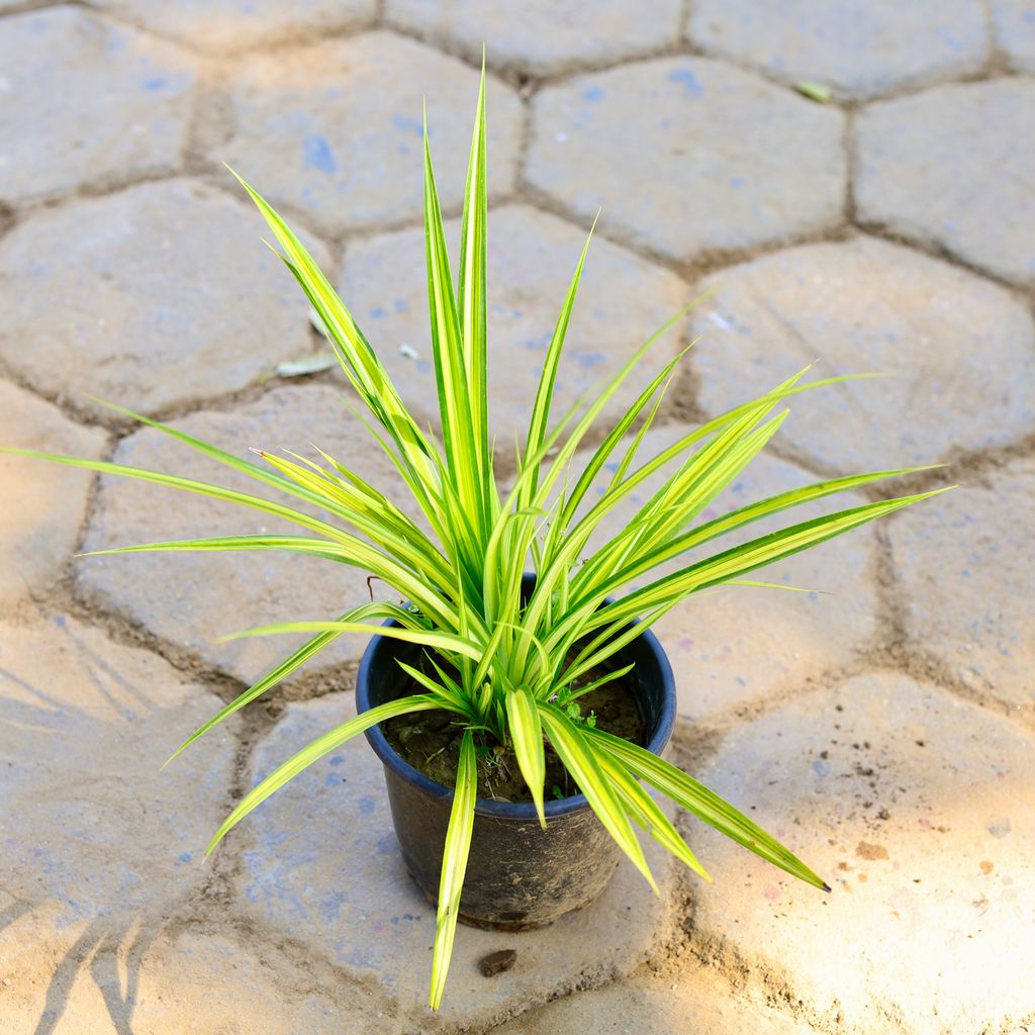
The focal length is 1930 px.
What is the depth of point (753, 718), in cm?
128.1
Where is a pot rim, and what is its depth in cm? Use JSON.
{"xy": [486, 803], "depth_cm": 104.3}
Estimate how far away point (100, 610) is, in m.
1.329
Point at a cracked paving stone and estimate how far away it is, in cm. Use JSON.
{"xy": [516, 313], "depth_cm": 157.8}
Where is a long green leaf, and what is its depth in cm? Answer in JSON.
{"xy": [455, 864], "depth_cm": 99.9}
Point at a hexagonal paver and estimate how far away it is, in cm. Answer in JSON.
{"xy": [386, 912], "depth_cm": 117.1}
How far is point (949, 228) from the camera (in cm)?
166.2
